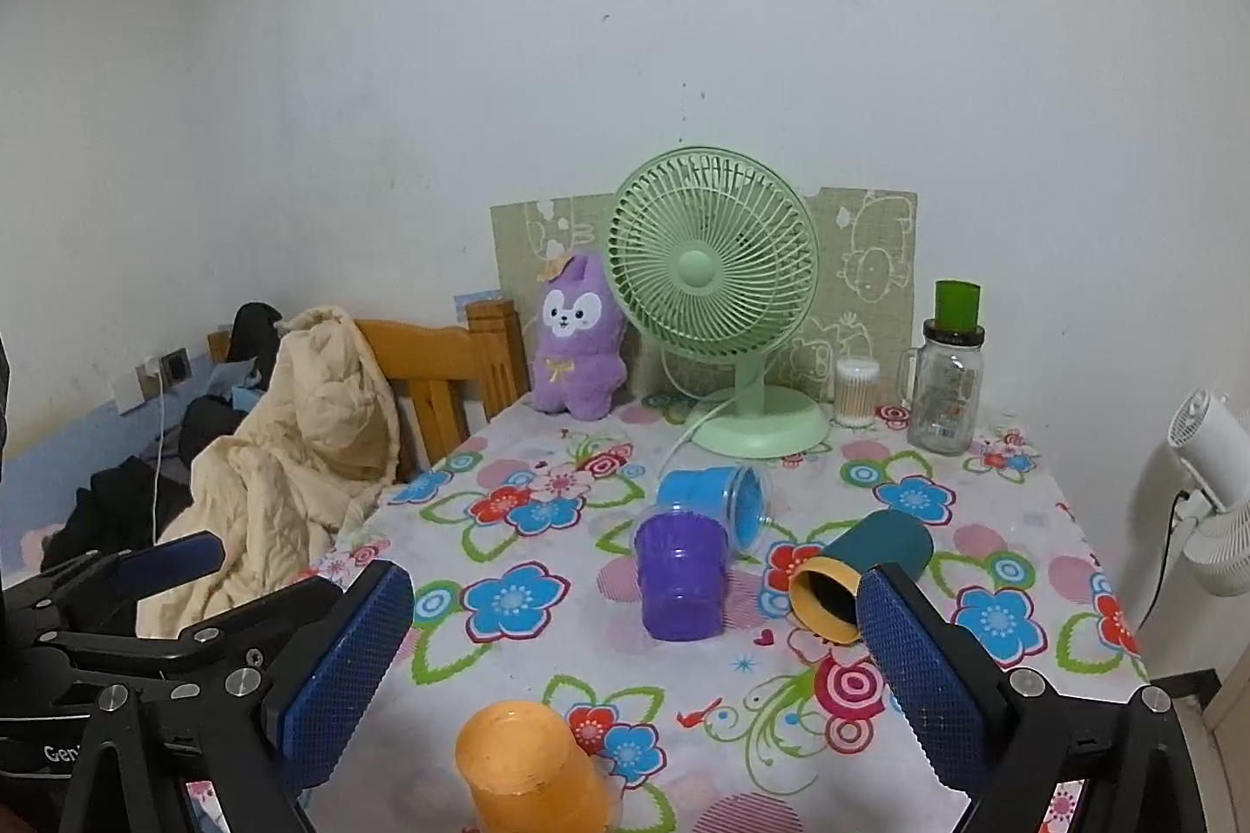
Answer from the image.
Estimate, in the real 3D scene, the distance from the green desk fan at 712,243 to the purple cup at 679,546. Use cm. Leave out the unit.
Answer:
27
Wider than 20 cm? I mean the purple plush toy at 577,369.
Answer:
No.
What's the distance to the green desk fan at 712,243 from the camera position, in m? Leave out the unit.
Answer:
0.47
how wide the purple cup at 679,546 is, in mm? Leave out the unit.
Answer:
59
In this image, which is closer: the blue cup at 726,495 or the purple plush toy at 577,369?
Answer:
blue cup
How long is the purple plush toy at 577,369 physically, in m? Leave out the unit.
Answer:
0.22
